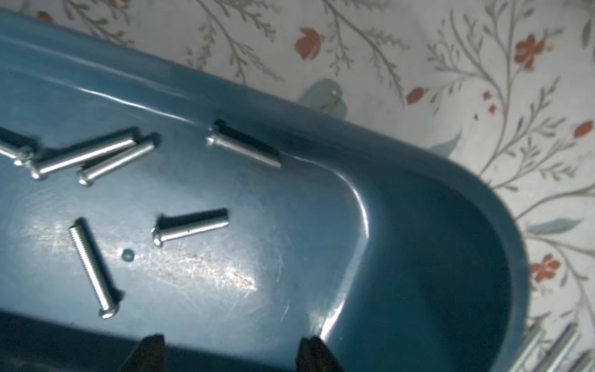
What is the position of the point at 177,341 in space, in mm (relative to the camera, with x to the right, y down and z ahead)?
(-62, 73, 156)

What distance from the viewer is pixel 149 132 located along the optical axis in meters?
0.126

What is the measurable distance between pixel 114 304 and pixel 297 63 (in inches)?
5.29

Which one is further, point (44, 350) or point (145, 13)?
point (44, 350)

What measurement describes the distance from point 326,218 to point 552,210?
0.118m

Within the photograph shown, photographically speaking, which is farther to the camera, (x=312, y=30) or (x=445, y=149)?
(x=445, y=149)

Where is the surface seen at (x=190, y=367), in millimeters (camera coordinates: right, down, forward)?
(-57, 88, 162)

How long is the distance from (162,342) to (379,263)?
109mm

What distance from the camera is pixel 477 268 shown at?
11.6 centimetres

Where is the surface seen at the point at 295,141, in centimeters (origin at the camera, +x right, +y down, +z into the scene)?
(-0.2, -1.8, 14.0)

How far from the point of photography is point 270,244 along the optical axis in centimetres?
15.4

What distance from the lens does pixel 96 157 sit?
12.2 cm

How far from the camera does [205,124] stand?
0.130 meters

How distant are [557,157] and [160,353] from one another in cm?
19.5

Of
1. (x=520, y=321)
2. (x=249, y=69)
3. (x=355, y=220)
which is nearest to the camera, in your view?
(x=520, y=321)

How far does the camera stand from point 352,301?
170 mm

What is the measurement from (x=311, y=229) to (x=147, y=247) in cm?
7.7

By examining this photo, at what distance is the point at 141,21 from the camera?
11.6 cm

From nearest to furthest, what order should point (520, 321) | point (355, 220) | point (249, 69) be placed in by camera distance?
point (520, 321)
point (249, 69)
point (355, 220)

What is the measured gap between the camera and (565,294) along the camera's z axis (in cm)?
20.9

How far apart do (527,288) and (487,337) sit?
0.061 feet

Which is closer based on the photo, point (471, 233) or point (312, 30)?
point (471, 233)

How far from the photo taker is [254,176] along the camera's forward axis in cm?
14.3
